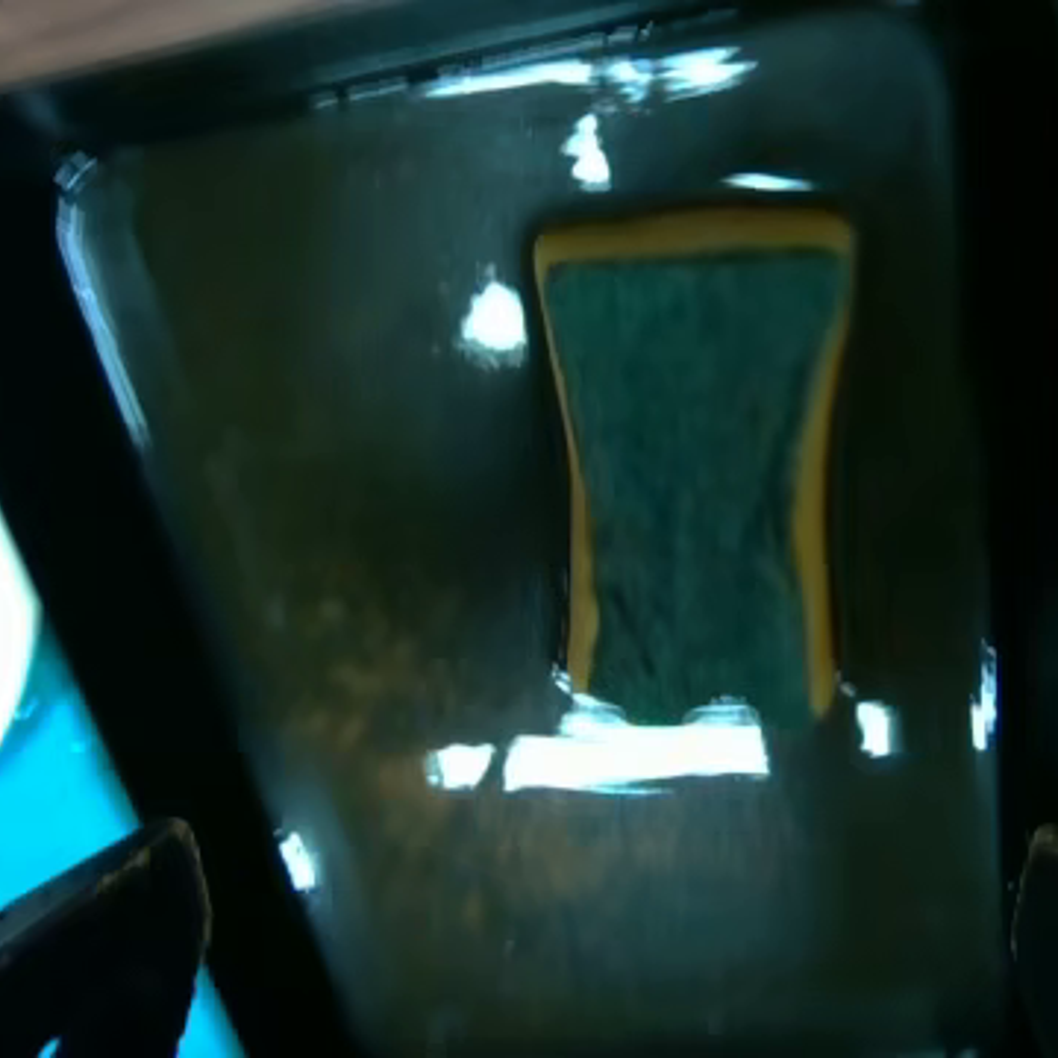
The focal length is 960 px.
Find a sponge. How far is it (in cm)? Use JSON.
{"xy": [695, 295], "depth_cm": 15.5}
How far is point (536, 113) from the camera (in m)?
0.173
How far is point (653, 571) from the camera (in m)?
0.175
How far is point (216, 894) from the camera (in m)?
0.216
